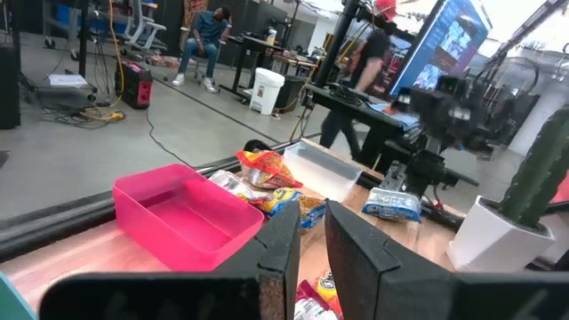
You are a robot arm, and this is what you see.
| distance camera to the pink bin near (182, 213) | 47.3 cm |
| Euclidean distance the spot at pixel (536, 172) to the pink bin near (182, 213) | 61.9 cm |
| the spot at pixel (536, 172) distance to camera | 50.6 cm |
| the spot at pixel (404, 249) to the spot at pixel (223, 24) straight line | 506.8 cm |
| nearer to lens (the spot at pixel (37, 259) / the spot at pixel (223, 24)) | the spot at pixel (37, 259) |
